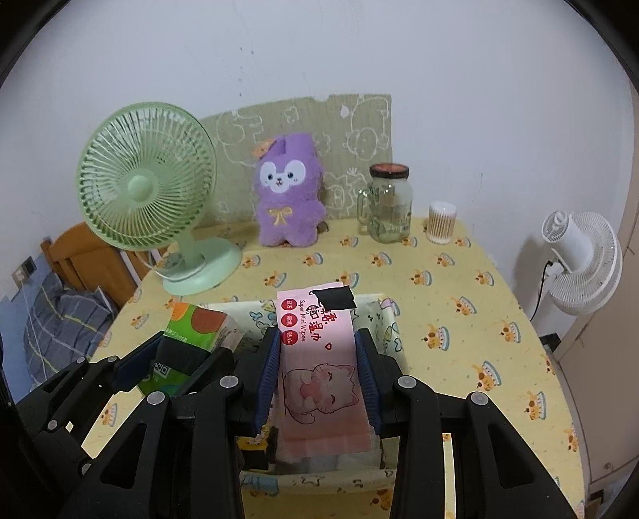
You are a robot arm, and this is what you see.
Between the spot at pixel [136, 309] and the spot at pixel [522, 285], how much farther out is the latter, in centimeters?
26.0
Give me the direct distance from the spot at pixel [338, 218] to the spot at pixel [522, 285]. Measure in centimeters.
67.9
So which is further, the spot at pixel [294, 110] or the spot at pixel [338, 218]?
spot at pixel [338, 218]
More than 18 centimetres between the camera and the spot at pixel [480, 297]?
yes
